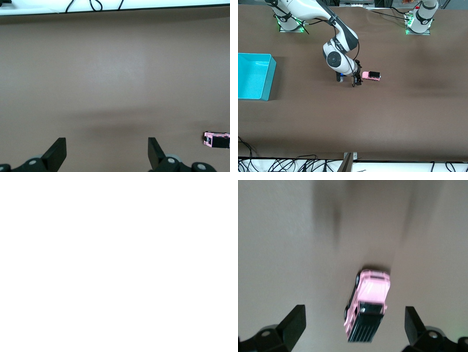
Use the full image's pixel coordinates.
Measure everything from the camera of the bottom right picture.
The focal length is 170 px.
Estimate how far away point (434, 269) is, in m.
0.292
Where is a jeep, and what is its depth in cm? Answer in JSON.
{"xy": [367, 311], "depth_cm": 25.8}
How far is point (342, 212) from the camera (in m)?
0.219
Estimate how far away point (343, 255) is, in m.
0.252
